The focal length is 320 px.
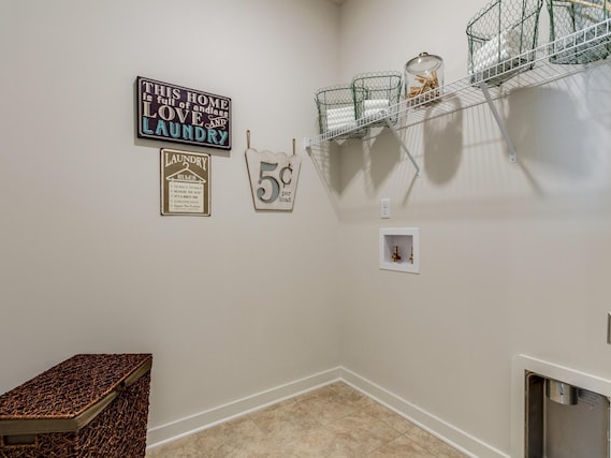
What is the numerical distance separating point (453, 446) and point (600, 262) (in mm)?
1110

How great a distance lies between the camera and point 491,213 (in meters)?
1.44

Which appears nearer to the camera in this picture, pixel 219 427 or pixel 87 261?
pixel 87 261

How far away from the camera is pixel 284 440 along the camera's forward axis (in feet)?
5.46

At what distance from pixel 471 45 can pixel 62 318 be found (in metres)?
2.12

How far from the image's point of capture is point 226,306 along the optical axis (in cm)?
186

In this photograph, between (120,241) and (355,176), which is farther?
(355,176)

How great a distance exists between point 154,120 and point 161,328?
1.05 m

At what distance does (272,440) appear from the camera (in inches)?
65.6

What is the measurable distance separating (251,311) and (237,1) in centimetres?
183

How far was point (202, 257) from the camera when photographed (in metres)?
1.77

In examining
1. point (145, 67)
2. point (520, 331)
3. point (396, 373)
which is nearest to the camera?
point (520, 331)

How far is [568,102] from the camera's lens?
3.93 feet

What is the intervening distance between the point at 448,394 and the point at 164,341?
58.4 inches

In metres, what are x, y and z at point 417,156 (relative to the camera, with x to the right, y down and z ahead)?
(0.62, -0.40, 1.77)

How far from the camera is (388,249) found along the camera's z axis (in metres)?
1.98

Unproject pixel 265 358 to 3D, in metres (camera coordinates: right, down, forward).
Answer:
(-0.24, 0.81, 2.00)

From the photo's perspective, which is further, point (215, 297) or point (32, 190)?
point (215, 297)

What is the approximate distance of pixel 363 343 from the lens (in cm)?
215

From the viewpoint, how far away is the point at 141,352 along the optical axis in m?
1.61

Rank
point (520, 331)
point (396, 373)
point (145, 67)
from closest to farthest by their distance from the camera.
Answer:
1. point (520, 331)
2. point (145, 67)
3. point (396, 373)

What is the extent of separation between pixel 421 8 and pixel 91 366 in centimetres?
235

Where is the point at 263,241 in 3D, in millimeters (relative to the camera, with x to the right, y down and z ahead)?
(-257, 80, 1988)
